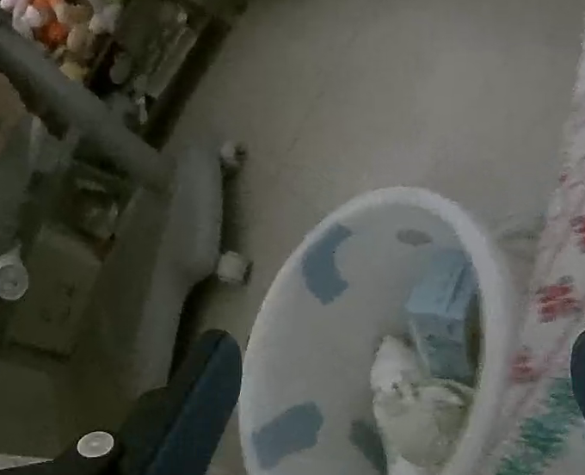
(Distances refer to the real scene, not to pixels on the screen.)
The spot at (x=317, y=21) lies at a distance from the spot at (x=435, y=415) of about 1.002 m.
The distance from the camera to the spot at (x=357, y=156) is 0.814 m.
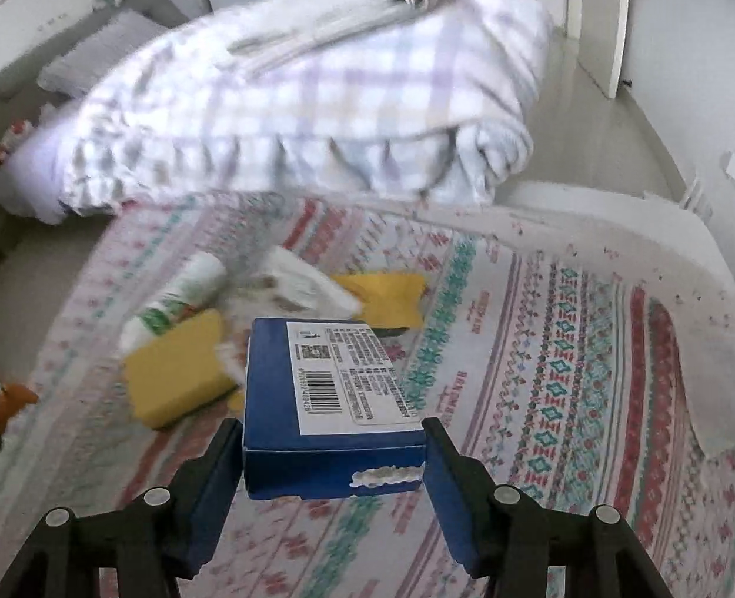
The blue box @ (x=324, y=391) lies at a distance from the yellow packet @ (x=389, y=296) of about 0.148 m.
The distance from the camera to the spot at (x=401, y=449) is 0.095 m.
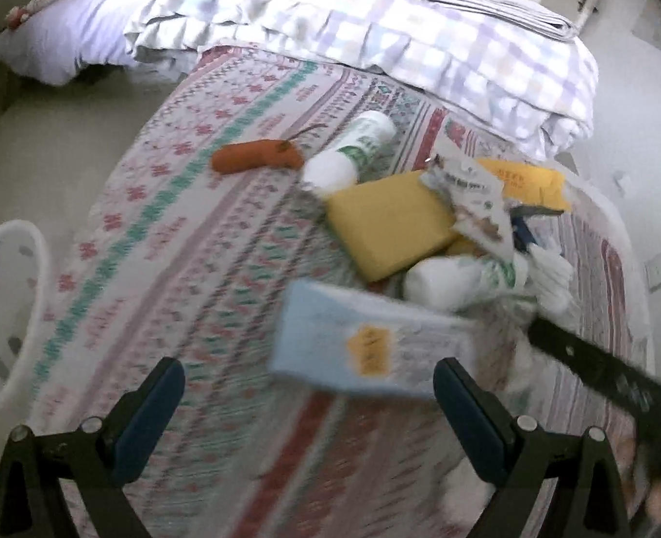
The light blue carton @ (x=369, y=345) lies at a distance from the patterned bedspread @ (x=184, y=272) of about 0.117 m.
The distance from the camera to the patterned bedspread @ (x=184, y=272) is 0.168 m.
